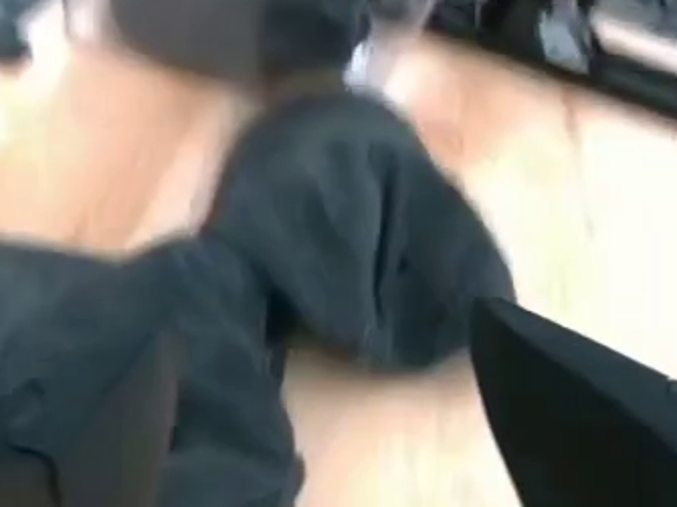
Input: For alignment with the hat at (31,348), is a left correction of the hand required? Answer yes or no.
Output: Yes.
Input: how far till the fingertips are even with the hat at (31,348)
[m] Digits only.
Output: 0.117
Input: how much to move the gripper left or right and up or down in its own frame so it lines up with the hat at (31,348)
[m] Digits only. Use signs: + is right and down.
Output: [-0.096, 0.078]
